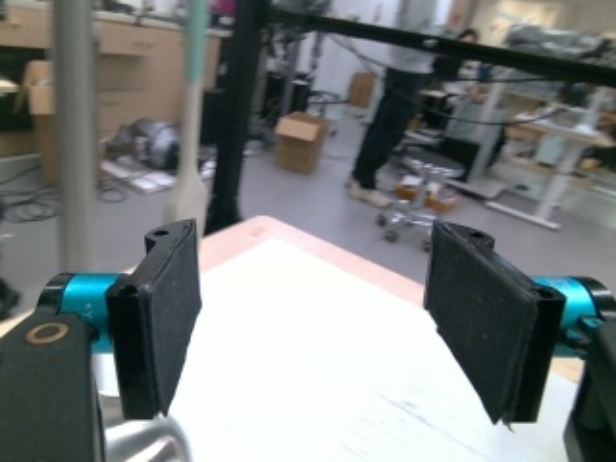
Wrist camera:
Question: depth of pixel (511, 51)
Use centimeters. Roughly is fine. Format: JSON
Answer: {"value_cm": 97}

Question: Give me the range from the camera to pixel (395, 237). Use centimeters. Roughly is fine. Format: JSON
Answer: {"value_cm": 241}

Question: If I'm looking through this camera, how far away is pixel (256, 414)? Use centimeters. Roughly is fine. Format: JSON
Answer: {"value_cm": 37}

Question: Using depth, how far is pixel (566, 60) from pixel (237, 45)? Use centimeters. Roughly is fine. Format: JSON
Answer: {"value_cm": 87}

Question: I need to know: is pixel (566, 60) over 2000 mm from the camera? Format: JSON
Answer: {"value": false}

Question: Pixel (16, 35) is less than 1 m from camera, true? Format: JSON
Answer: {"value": false}

